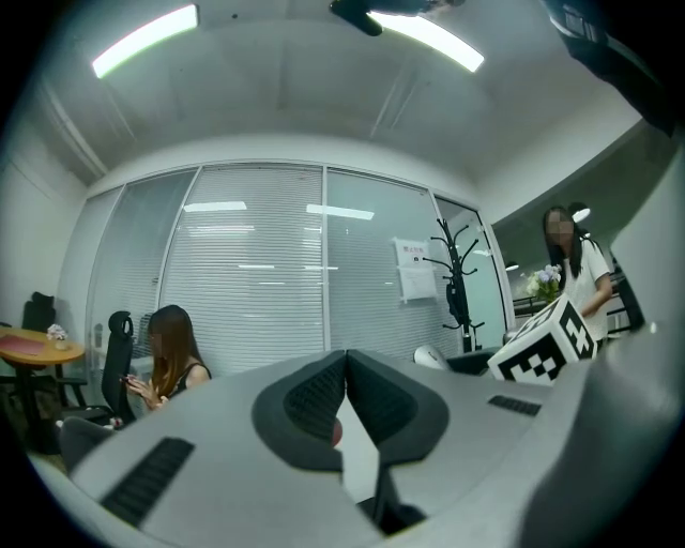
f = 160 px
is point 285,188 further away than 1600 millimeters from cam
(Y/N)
N.

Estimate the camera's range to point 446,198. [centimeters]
147.6 centimeters.

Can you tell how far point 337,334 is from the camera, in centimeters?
87.7 centimeters.

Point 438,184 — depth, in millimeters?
1488 millimeters.

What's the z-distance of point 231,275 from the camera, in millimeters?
816 millimeters.

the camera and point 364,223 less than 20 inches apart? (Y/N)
N.

